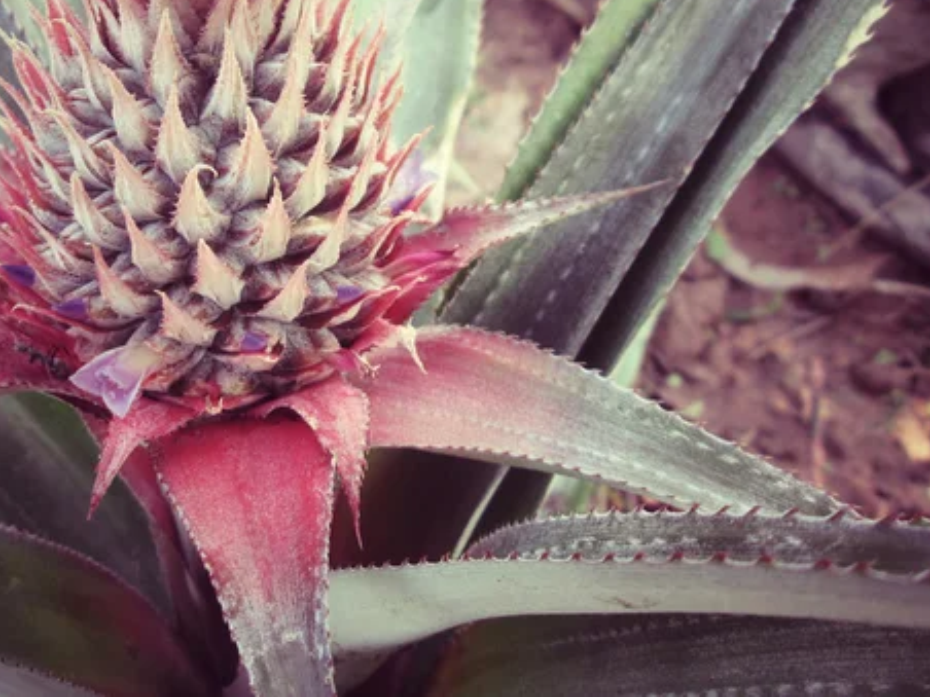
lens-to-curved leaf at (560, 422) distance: 0.27 m
